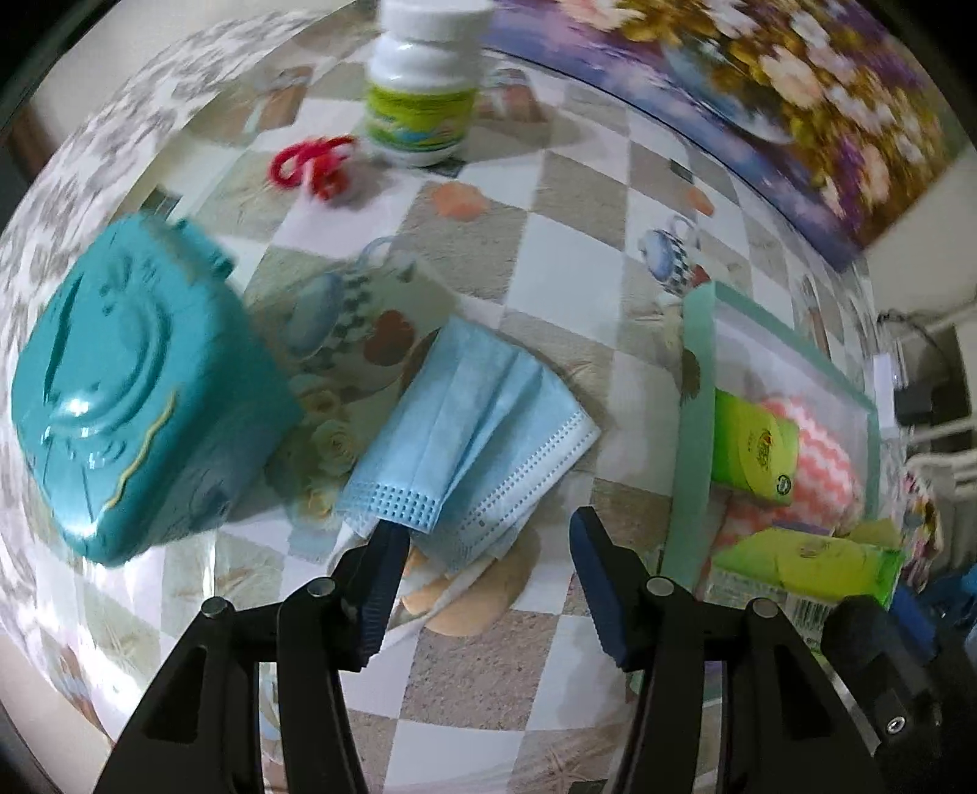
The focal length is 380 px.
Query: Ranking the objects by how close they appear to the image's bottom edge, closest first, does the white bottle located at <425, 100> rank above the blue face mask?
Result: no
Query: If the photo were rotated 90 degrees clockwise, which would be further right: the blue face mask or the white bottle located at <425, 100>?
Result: the white bottle
